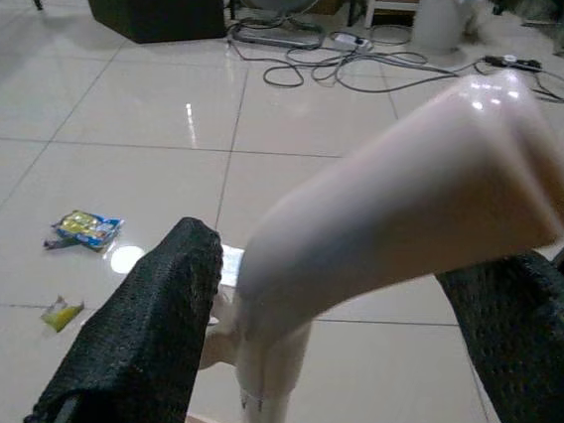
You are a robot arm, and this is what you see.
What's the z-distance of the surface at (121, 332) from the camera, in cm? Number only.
6.2
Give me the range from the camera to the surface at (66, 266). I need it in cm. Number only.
90.4
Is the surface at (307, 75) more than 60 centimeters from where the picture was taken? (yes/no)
Yes.
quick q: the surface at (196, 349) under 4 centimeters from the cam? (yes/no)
No.
